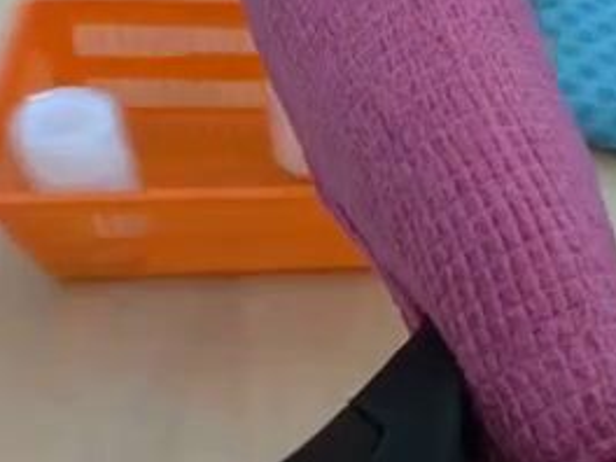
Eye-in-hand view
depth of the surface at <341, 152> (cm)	9.6
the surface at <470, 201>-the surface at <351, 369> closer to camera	surface at <470, 201>
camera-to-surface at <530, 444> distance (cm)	7.7
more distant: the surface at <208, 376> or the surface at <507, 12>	surface at <208, 376>
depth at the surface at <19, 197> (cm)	24.5
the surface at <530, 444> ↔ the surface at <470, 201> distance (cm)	2.7
